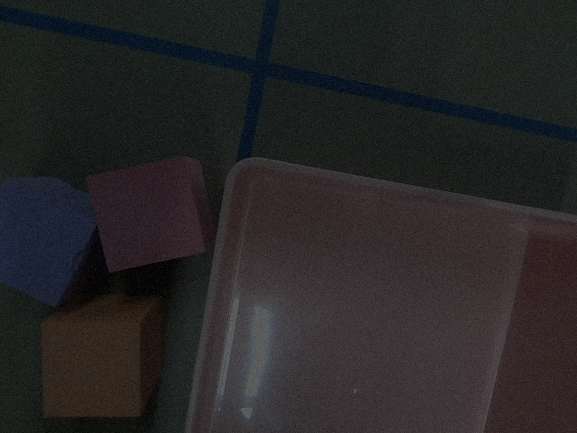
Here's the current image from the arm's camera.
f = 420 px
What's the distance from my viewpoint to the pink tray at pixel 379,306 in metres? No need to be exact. The depth is 0.32 m.
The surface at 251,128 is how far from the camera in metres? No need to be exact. The depth is 0.31 m.
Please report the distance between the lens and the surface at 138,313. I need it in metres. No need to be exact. Close to 0.28 m.
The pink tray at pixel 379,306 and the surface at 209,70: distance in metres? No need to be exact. Around 0.22 m.
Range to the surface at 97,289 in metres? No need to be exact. 0.31 m, roughly.
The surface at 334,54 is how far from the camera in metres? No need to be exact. The camera is 0.30 m from the surface at 334,54.
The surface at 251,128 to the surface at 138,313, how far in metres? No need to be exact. approx 0.15 m
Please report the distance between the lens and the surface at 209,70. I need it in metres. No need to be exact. That's 0.30 m.
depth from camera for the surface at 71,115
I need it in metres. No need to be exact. 0.30 m.
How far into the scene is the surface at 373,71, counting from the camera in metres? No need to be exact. I'd estimate 0.31 m.
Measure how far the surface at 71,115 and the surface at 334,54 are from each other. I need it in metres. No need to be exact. I get 0.19 m.
